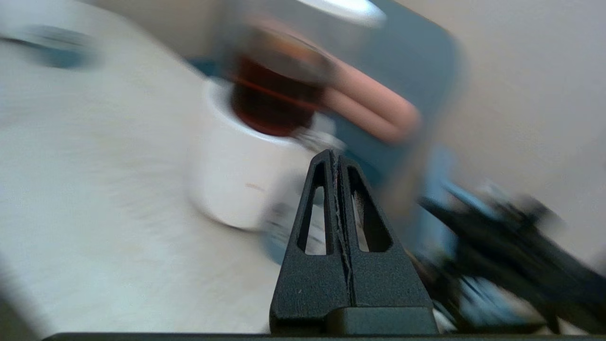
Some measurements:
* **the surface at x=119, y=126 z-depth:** 73.4 cm.
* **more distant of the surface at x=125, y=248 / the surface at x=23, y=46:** The surface at x=23, y=46.
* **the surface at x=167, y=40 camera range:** 130.7 cm.
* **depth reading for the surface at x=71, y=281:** 45.7 cm.
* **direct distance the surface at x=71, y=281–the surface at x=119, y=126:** 40.2 cm.
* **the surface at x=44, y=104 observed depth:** 70.3 cm.
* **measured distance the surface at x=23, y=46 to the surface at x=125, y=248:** 73.0 cm.
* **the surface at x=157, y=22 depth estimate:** 124.0 cm.
